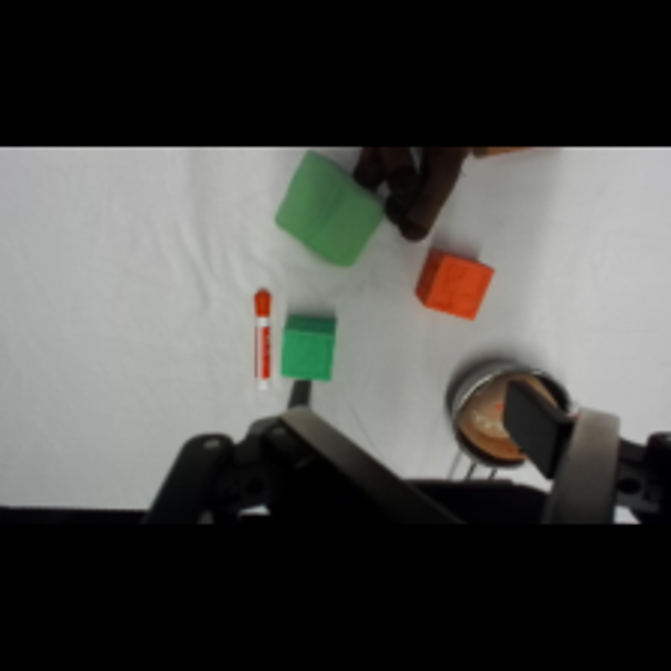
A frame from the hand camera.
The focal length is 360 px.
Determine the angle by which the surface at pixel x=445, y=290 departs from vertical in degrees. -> 83
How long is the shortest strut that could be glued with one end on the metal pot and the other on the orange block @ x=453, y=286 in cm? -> 7
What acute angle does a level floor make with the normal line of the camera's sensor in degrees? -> 71
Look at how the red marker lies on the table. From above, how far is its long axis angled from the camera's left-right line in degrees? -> 85
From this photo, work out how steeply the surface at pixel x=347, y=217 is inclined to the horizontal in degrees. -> 37
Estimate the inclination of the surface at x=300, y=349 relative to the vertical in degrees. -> 86
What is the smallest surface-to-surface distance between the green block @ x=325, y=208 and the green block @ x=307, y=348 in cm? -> 6
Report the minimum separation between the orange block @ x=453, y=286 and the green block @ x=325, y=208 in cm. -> 6
